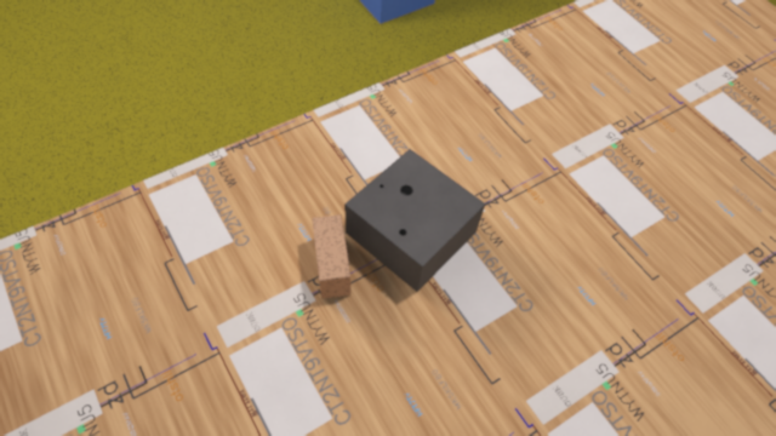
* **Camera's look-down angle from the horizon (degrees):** 57
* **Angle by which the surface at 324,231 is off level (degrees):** 0
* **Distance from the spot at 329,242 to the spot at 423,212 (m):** 0.087
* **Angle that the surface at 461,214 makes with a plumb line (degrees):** 89
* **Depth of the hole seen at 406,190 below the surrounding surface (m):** 0.010
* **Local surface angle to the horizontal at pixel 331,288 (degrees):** 90
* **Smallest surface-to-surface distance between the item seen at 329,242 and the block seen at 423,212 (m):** 0.004
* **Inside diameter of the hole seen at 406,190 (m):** 0.012
